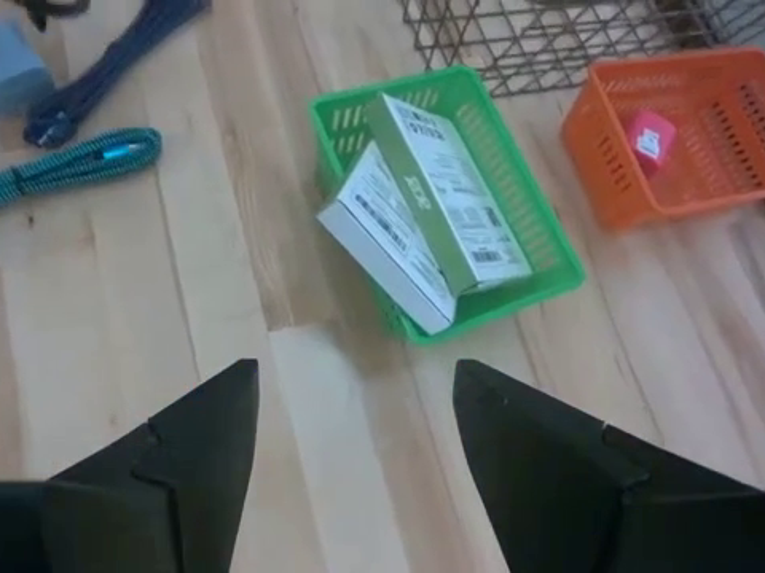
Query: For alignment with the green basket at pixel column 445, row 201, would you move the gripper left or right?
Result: Right
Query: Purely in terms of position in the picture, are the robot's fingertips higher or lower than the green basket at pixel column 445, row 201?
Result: Lower
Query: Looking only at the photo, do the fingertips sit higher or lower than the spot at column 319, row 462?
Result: Higher
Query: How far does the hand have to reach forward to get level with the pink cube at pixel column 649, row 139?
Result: 0.273 m
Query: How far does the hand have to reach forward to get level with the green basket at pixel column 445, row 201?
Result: 0.174 m
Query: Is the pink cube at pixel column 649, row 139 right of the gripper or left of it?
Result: Right
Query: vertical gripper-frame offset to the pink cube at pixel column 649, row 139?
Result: 0.027 m up
